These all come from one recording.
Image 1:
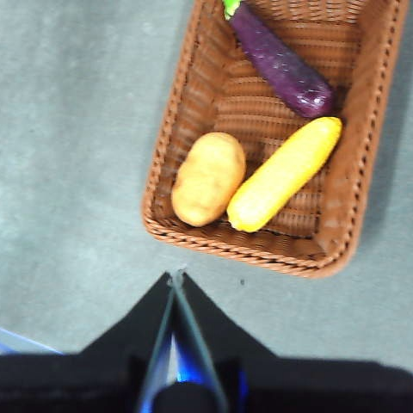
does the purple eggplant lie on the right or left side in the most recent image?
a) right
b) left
a
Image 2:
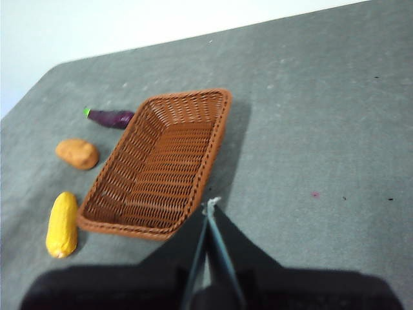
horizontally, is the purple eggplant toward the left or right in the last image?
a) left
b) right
a
